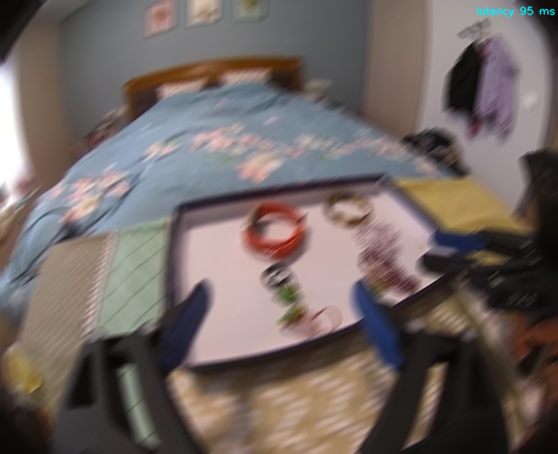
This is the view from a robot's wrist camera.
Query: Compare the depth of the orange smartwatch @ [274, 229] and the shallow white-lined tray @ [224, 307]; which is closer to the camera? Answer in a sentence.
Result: The closer one is the shallow white-lined tray.
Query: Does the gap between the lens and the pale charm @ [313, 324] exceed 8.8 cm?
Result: yes
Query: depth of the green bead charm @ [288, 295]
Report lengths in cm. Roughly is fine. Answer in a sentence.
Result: It's 18 cm away.
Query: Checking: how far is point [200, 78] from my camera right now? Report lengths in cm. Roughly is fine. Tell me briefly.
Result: Roughly 160 cm.
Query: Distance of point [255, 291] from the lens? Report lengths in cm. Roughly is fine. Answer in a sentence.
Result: The camera is 19 cm from point [255, 291].
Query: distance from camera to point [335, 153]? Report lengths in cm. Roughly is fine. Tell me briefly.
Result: 68 cm.
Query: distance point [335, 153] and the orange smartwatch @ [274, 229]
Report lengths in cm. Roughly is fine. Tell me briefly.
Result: About 53 cm.
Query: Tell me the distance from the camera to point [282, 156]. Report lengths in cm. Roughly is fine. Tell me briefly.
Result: Around 59 cm.
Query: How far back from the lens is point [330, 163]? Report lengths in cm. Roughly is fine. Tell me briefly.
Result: 58 cm from the camera.
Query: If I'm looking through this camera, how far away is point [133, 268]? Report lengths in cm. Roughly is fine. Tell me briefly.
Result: Maybe 20 cm.
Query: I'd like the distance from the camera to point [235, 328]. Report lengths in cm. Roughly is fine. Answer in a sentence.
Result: It's roughly 16 cm from the lens.
